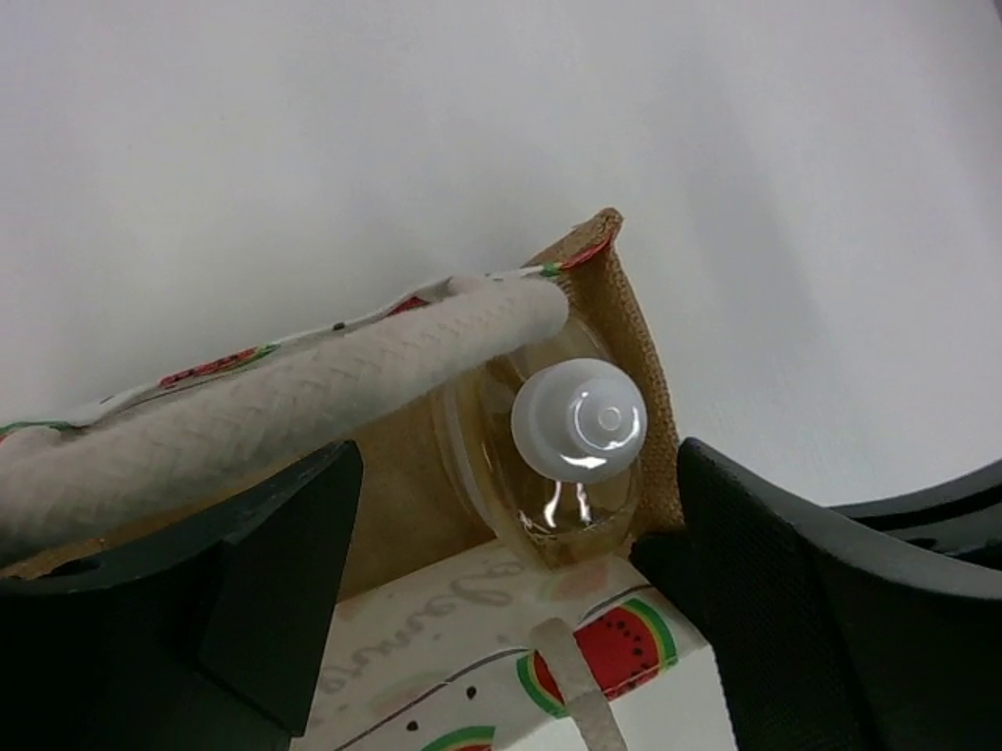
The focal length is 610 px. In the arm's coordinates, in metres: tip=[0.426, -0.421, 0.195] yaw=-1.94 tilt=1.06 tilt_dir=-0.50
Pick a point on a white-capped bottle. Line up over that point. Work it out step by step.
White-capped bottle: at (576, 420)
Spot straight below the gripper: (498, 458)
Error right in the picture ≈ 0.011 m
Error up in the picture ≈ 0.007 m
Picture right, in the arm's axes = (cos(yaw), sin(yaw)) = (cos(-1.94), sin(-1.94)) = (-0.361, -0.933)
Picture up, in the arm's axes = (-sin(yaw), cos(yaw)) = (0.933, -0.361)
Move = error right * picture right + error up * picture up = 0.011 * (-0.361, -0.933) + 0.007 * (0.933, -0.361) = (0.003, -0.013) m
Target = tip + move = (0.426, -0.421) + (0.003, -0.013) = (0.429, -0.434) m
Distance to move = sqrt(0.003^2 + (-0.013)^2) = 0.013 m
Lined up before the move (within 0.02 m)? 0.013 < 0.02, so yes
